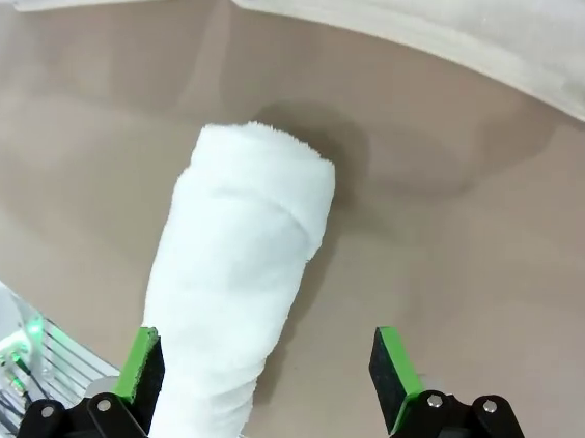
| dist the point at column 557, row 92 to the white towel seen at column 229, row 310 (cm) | 23 |
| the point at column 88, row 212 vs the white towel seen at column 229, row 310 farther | point at column 88, row 212 |
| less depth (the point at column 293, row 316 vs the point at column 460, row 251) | point at column 460, row 251 |
